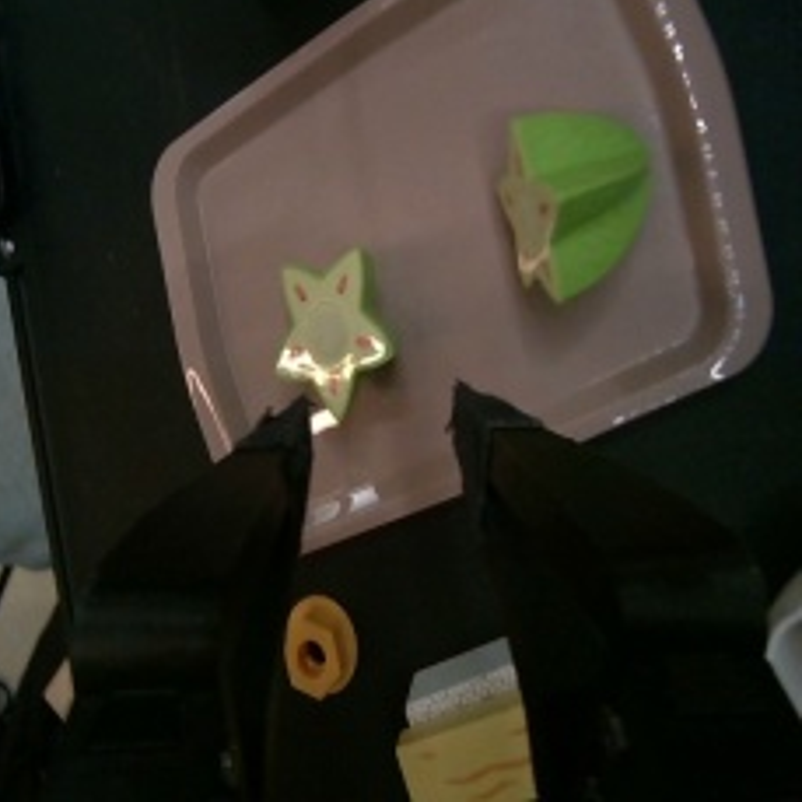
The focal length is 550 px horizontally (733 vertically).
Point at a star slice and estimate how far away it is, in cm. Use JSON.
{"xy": [334, 323], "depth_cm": 21.2}
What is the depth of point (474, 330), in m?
0.227
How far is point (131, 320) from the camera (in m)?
0.281
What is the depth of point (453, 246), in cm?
22.9
